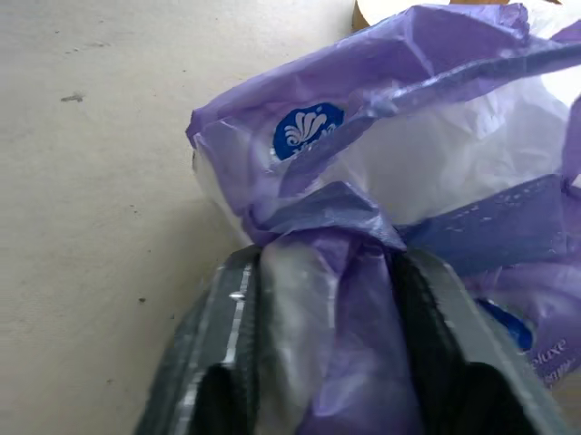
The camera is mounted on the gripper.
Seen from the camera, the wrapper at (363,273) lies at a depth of 0.08 meters.
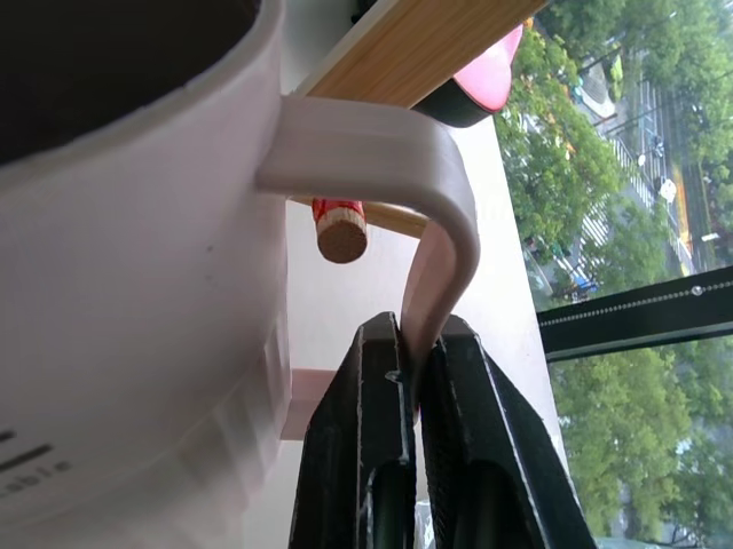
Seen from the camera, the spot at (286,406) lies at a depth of 0.11 meters.
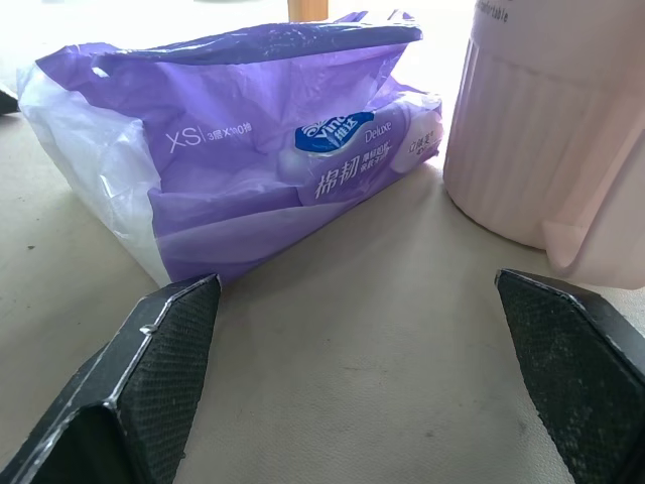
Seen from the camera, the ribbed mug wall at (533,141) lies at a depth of 0.11 meters.
